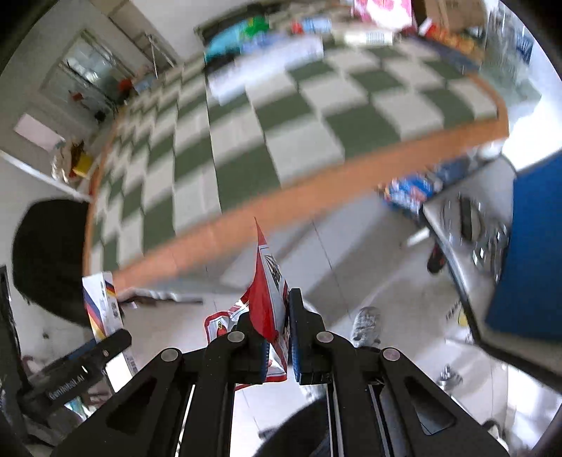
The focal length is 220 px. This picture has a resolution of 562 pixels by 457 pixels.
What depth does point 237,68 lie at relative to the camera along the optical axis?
0.928 ft

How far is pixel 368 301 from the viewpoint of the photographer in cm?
80.9

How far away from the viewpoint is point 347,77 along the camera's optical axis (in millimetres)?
242

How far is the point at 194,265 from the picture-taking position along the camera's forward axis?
246mm

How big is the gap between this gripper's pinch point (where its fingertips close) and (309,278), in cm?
80.3

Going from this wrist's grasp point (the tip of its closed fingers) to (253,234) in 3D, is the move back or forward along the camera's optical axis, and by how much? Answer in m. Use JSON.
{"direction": "forward", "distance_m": 0.102}

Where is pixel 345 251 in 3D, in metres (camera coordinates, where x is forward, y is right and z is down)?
(0.894, 0.276, 0.054)

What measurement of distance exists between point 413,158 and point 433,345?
33.90 inches

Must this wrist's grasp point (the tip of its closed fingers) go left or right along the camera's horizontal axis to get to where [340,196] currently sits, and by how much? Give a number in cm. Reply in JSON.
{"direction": "right", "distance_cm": 6.2}

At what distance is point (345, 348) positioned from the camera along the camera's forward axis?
0.068 metres

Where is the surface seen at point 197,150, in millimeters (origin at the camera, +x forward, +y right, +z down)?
(286, -123, -132)

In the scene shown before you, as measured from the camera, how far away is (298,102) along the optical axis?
25.2cm

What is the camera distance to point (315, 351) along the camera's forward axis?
0.238ft

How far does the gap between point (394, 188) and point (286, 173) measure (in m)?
0.663

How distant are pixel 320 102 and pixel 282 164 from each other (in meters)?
0.109

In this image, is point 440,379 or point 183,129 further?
point 440,379

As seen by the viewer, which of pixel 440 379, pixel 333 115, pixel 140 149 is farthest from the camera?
pixel 440 379

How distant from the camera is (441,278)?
0.725 m

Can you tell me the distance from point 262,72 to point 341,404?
40.6cm

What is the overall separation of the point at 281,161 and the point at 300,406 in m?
0.991

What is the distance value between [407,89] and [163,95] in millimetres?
570

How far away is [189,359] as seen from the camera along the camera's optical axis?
6.6 cm

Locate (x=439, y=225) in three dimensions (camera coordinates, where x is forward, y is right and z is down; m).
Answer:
(0.406, 0.374, -0.031)

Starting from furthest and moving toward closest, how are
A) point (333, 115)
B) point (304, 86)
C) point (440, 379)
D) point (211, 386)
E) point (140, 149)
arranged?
point (440, 379)
point (140, 149)
point (304, 86)
point (333, 115)
point (211, 386)

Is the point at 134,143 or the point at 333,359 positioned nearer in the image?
the point at 333,359

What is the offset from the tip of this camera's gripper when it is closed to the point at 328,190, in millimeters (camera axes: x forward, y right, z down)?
(87, 49, -87)

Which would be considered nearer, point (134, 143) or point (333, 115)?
point (333, 115)
